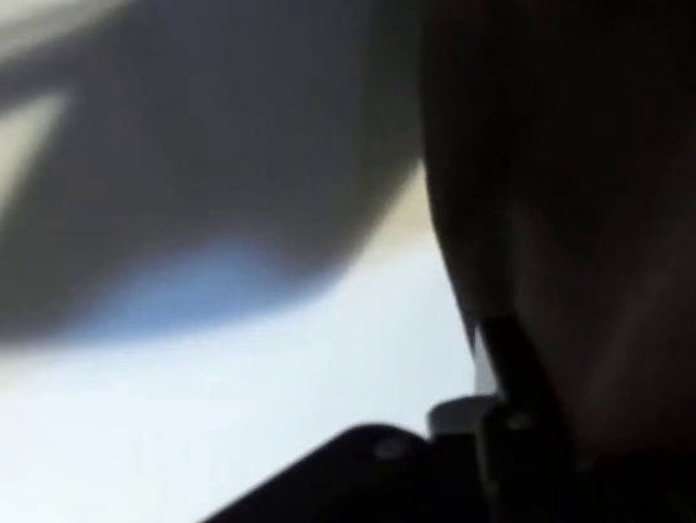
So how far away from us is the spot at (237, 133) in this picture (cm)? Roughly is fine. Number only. 17
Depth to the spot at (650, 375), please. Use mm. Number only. 123
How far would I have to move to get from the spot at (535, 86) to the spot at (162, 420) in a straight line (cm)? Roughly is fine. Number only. 10
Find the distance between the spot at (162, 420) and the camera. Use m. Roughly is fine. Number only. 0.19
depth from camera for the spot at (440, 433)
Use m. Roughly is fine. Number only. 0.13
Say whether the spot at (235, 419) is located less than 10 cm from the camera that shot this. no
